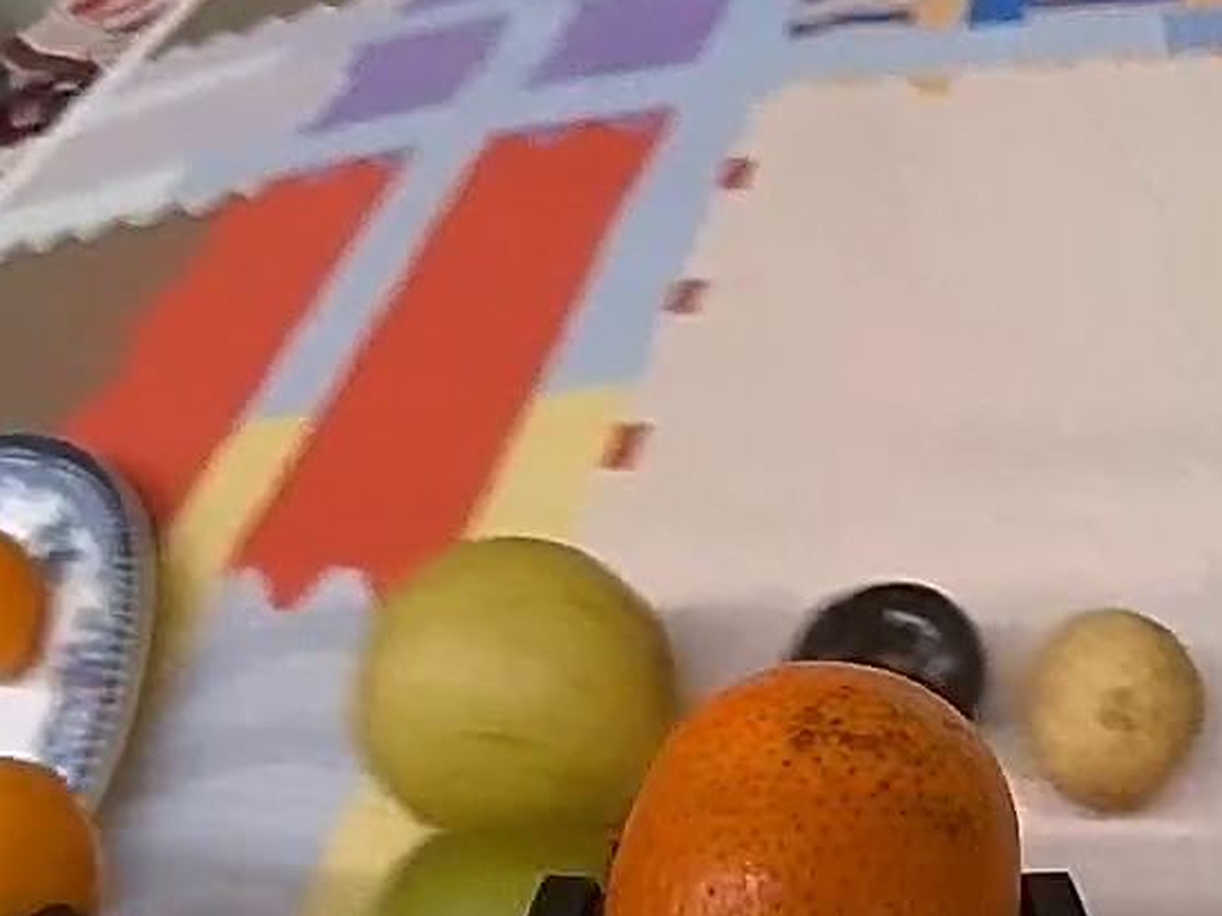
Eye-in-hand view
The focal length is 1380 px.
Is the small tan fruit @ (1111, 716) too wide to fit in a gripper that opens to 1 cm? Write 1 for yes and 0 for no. 1
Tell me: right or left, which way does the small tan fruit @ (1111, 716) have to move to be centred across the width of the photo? left
